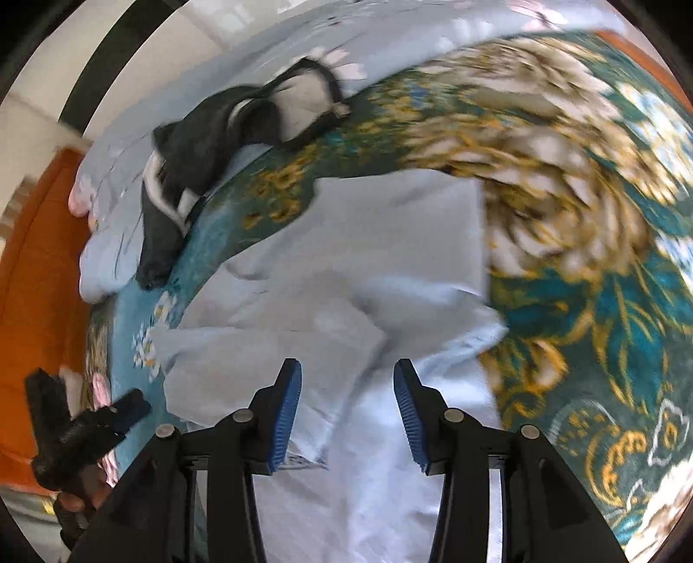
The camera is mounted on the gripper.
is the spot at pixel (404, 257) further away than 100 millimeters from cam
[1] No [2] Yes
2
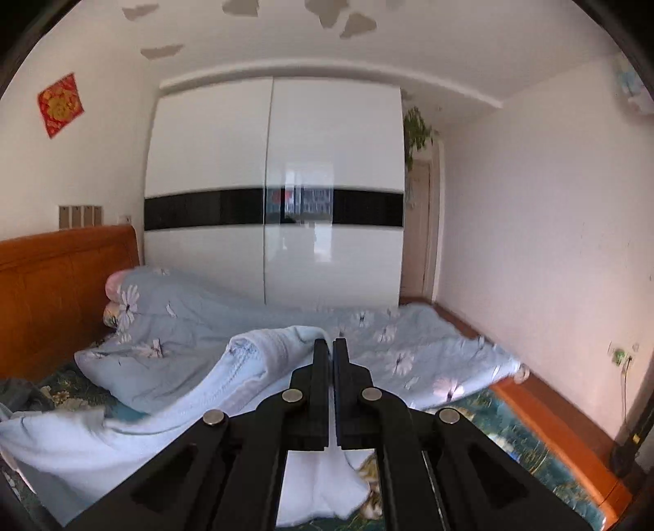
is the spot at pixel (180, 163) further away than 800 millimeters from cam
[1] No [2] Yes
2
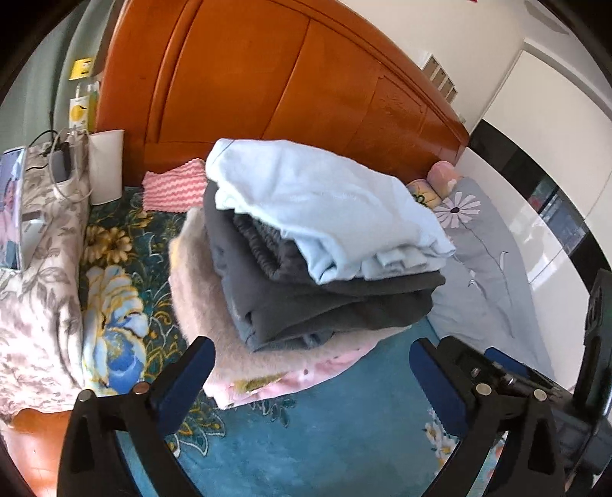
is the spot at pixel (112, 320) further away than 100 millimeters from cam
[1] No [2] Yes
2
